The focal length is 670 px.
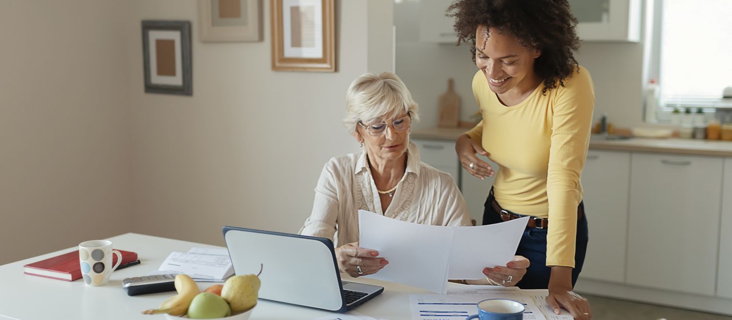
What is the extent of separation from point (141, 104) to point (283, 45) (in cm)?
96

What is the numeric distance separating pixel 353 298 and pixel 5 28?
215 centimetres

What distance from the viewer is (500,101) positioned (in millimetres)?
1950

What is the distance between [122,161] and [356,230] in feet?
6.23

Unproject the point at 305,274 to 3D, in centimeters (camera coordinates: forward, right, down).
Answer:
(153, -14, 26)

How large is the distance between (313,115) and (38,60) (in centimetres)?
127

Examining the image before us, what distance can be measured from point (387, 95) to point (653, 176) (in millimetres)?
2159

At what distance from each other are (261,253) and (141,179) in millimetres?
2243

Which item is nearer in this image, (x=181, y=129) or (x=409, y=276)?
(x=409, y=276)

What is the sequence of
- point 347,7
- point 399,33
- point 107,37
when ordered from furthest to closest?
point 399,33, point 107,37, point 347,7

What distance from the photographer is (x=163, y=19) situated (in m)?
3.33

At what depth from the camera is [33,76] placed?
300 cm

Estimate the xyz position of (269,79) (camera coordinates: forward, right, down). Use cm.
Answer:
(310, -45, -38)

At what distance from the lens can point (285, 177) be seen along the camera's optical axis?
315cm

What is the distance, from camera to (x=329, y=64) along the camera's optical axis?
2906mm

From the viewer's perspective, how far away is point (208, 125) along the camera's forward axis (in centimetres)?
331

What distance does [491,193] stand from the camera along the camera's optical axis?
2156 millimetres

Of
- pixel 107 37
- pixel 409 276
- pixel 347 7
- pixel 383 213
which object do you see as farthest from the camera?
pixel 107 37

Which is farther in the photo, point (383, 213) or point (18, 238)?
point (18, 238)

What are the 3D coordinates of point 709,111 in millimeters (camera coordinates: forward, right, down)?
(4038, 2074, -295)

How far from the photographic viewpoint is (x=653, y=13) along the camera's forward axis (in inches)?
161

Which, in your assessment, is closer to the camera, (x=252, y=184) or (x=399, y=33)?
(x=252, y=184)

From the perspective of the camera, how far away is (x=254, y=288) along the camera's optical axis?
1.37m
